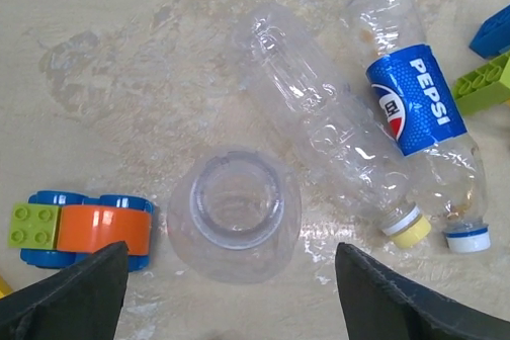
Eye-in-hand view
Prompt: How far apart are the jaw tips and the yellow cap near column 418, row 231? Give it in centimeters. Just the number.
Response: 18.5

